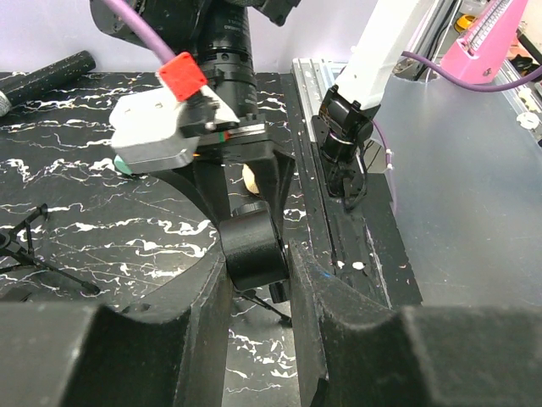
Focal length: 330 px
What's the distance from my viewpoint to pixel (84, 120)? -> 25.1 inches.
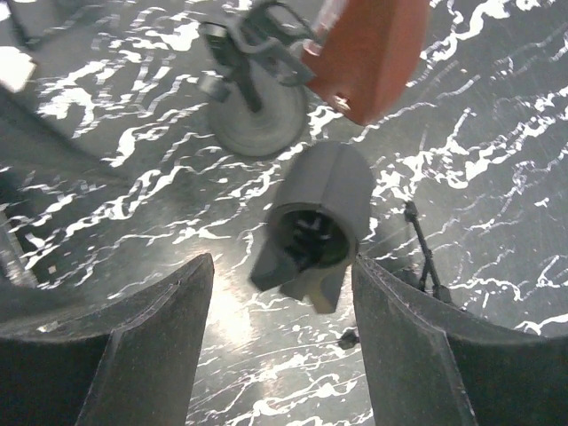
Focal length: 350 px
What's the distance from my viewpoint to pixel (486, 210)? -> 15.5 inches.
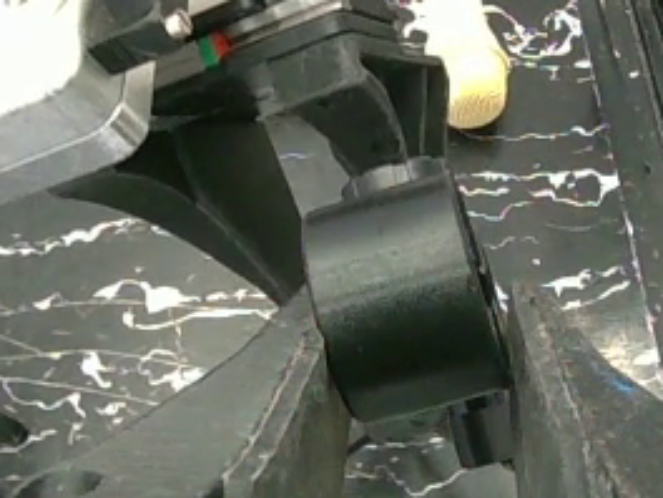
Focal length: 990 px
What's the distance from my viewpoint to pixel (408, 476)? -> 18.9 inches.
